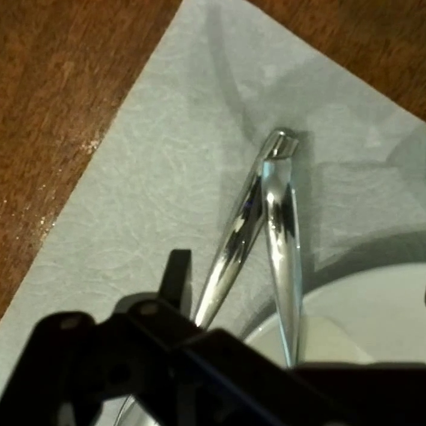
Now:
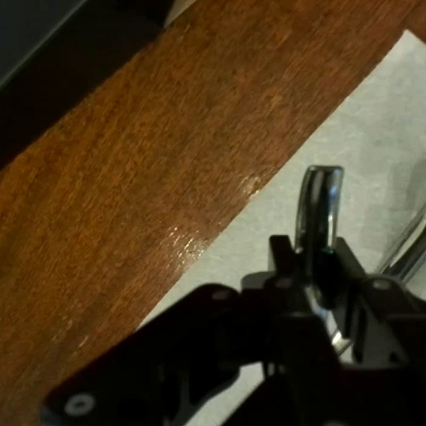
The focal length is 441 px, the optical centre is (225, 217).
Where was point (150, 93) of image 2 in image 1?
out of view
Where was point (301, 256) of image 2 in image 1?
moved
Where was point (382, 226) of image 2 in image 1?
[219, 189]
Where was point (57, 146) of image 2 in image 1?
out of view
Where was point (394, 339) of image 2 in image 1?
on the gripper
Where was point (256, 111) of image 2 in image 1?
[48, 84]
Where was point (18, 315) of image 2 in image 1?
out of view
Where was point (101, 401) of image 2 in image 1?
on the gripper
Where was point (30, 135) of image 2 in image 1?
out of view
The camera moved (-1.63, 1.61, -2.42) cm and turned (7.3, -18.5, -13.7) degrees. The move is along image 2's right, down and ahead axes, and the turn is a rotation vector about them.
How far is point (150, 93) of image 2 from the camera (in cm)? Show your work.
Same point in image 1: out of view, so can't triangulate
Depth ≈ 27.3 cm
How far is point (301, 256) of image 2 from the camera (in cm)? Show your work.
Same point in image 1: it moved, so can't triangulate
Depth ≈ 16.5 cm
